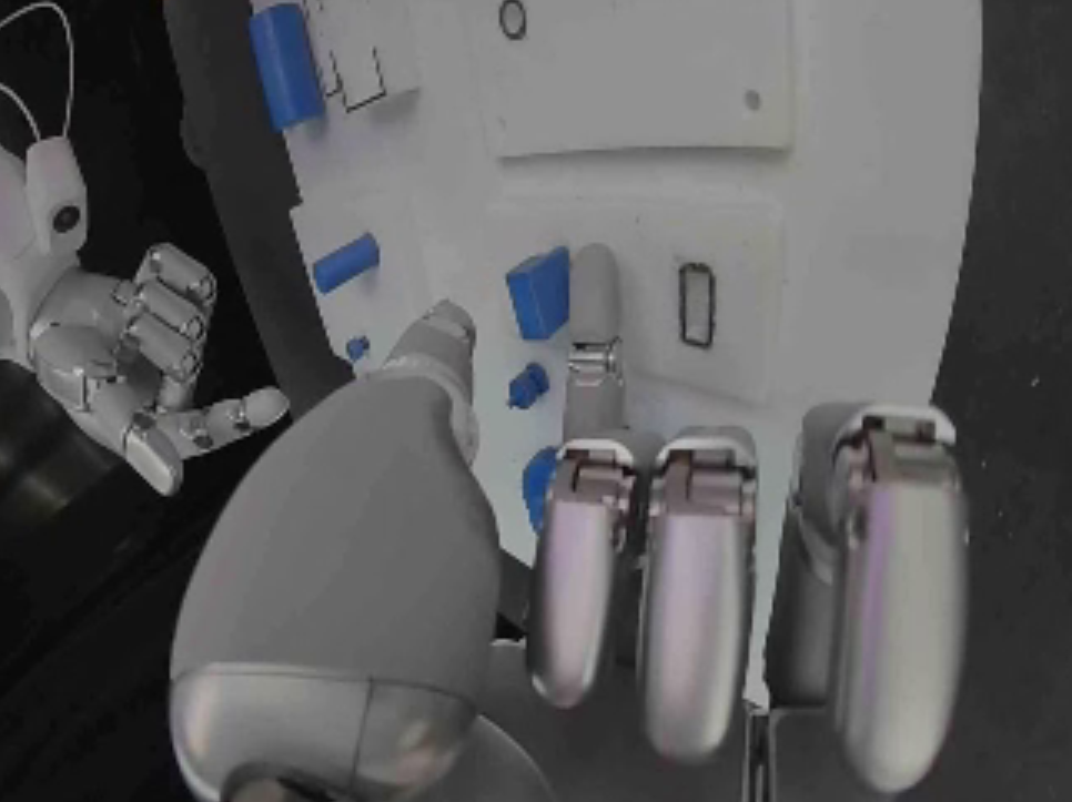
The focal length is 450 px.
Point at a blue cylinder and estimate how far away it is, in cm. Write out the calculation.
Pixel: (284, 51)
Endpoints: (273, 10), (299, 120)
Size in pixels = √((299 − 273)² + (120 − 10)²) = 113 px
Physical size ≈ 5.7 cm
Distance from the camera = focal length × physical size / size in pixels = 450 × 5.7 / 113 = 22.7 cm
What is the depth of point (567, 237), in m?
0.162
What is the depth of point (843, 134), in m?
0.091
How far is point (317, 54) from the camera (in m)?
0.227
